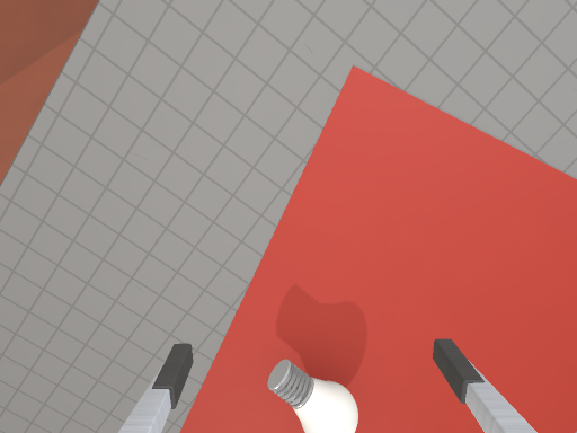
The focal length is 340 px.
I'd like to know the distance between the spot at pixel (383,134) and the spot at pixel (43,237). [inches] I'd say 10.3in.
I'd like to know the distance between the bulb near (314,399) and the spot at pixel (427,335). [inches] I'd say 4.1in.
I'd like to know the distance between the spot at pixel (367,197) and the spot at pixel (546,157). [inches] I'd say 5.0in.
I'd like to know the distance between the spot at pixel (77,383) and the spot at pixel (116,385). [inches] I'd say 1.3in.
